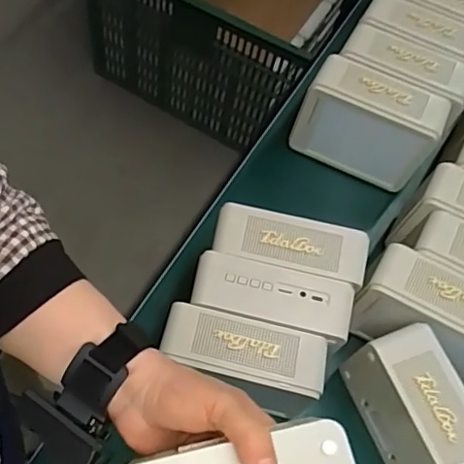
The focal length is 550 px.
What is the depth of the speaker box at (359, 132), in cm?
60.6
